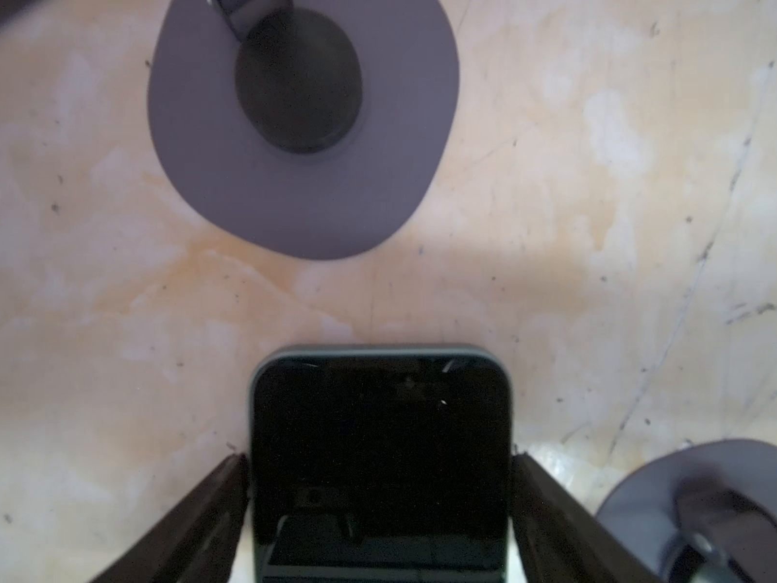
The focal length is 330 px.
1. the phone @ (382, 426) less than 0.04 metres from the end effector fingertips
Yes.
